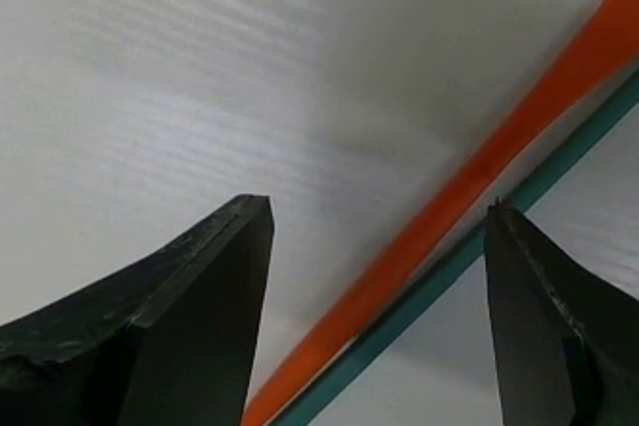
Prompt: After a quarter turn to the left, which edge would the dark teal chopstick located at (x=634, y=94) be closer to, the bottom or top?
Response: top

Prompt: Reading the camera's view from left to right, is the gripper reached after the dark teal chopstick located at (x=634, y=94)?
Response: no

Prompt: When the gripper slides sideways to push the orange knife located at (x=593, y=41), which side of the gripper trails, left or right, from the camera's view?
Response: left

